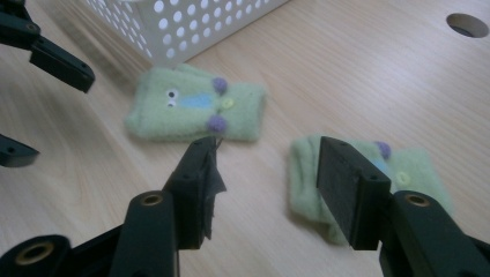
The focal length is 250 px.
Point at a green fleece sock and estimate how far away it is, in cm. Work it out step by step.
Location: (190, 106)
Endpoints: (134, 102), (264, 102)
Apparent size = 264 − 134 = 130 px
True size ≈ 11.4 cm
Depth = focal length × true size ÷ apparent size = 250 × 11.4 ÷ 130 = 21.9 cm
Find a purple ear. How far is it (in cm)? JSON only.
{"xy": [220, 83], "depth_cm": 22.1}
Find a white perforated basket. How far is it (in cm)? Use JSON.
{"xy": [170, 28], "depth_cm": 21.6}
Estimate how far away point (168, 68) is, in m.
0.247
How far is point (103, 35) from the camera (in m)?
0.280
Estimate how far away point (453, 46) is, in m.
0.279
